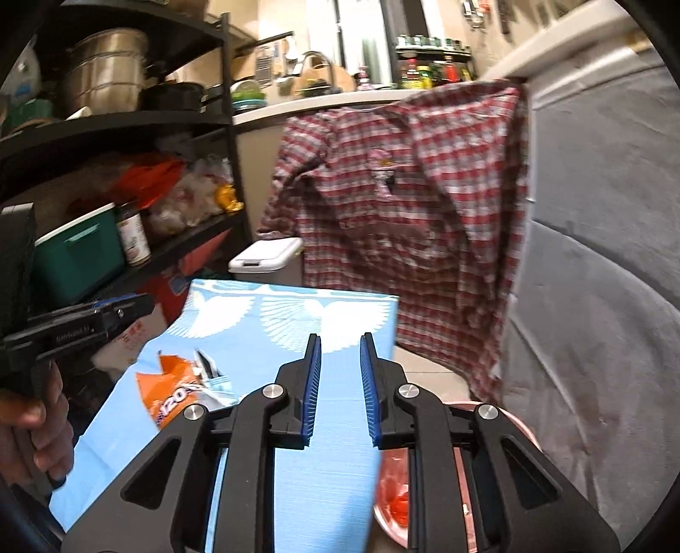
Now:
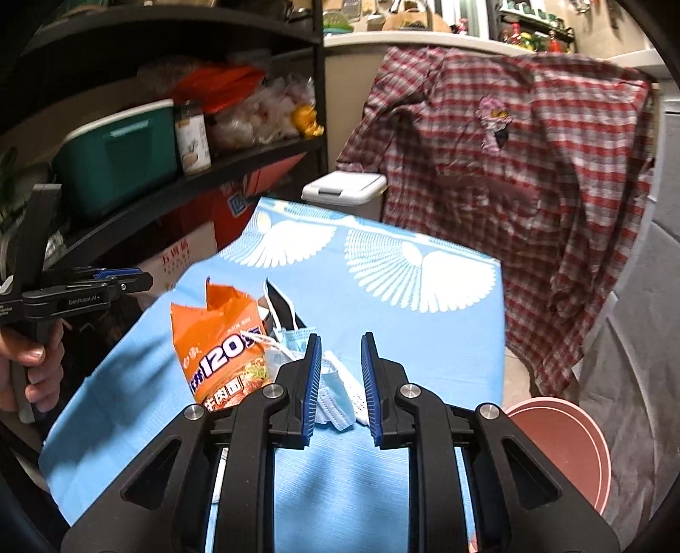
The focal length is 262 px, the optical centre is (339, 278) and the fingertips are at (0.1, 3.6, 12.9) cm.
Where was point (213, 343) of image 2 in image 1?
[168, 395]
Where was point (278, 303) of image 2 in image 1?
[204, 363]
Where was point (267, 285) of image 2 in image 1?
[197, 352]
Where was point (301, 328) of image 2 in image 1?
[220, 376]
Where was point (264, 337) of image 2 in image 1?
[198, 386]
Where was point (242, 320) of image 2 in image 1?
[185, 377]
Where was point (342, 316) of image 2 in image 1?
[259, 367]
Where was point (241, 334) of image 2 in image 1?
[184, 386]
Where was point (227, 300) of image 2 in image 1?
[175, 365]
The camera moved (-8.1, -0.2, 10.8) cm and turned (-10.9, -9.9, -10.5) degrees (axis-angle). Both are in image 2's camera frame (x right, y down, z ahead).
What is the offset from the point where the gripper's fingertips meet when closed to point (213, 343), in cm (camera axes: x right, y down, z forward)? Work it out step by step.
Same point in image 1: (168, 395)
Lens distortion: too large to triangulate
Estimated depth ≈ 22.3 cm
Right of the camera ≈ -12.0 cm
Down from the camera ≈ 6.1 cm
From the fingertips = (right, down, depth) − fingertips = (-12.0, 6.1, 22.3) − (0.1, 3.6, 12.9) = (-12.1, 2.5, 9.4) cm
Is that point where the fingertips would close? no
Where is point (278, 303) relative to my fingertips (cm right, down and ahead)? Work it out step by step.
Same point in image 1: (204, 363)
Lens distortion: too large to triangulate
Estimated depth ≈ 24.5 cm
Right of the camera ≈ -5.9 cm
Down from the camera ≈ 2.3 cm
From the fingertips = (right, down, depth) − fingertips = (-5.9, 2.3, 24.5) − (0.1, 3.6, 12.9) = (-6.0, -1.3, 11.6) cm
Is that point where the fingertips would close? no
